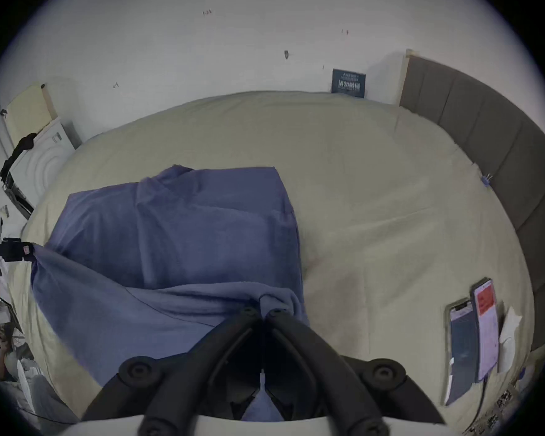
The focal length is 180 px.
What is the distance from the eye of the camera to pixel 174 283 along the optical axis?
16.5 centimetres

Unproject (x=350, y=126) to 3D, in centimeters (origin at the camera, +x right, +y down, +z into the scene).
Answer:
(19.7, -23.2, 38.1)

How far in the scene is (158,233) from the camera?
0.622 feet

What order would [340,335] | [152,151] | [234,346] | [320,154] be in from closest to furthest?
[234,346]
[340,335]
[320,154]
[152,151]

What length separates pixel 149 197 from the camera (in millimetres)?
207

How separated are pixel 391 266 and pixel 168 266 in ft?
0.85

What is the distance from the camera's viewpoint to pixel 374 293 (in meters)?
0.16

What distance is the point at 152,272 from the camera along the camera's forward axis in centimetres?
16.6

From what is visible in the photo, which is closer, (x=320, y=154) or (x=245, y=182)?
(x=245, y=182)

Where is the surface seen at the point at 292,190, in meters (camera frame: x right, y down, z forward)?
(0.028, -0.039, 0.247)

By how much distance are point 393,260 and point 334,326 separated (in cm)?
10.6

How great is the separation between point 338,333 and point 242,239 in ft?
0.46

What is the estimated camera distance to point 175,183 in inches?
8.84

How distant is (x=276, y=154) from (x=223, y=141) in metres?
0.13

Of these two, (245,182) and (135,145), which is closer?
(245,182)

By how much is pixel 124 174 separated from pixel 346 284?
48.3cm

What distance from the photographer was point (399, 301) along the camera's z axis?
148 mm

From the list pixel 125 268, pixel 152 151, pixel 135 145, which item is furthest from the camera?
pixel 135 145

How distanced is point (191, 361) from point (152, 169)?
1.251ft

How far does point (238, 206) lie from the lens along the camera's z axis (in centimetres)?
20.8

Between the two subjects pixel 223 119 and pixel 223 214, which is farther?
pixel 223 119

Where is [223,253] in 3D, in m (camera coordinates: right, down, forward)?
(-0.053, 0.038, 0.181)

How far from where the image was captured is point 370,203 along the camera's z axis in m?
0.23
